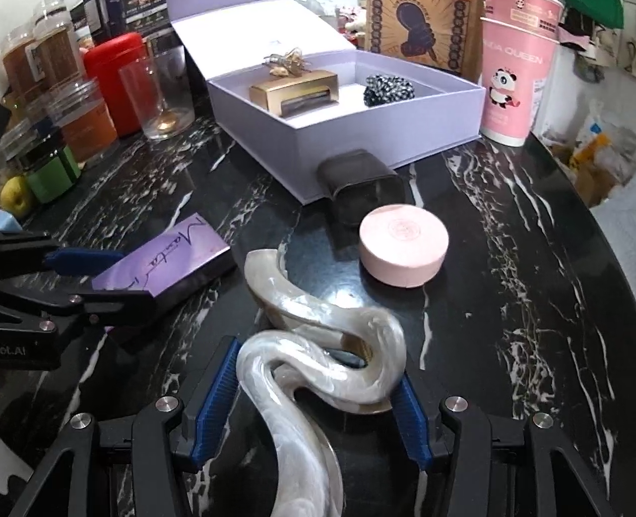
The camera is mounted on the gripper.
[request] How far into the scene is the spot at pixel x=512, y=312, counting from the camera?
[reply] Around 0.148 m
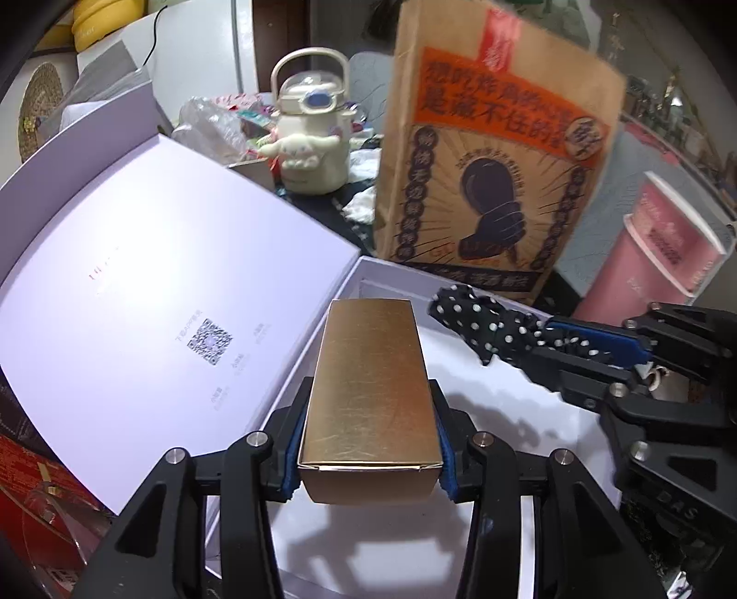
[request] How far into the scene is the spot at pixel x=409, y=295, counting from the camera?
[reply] Around 0.209 m
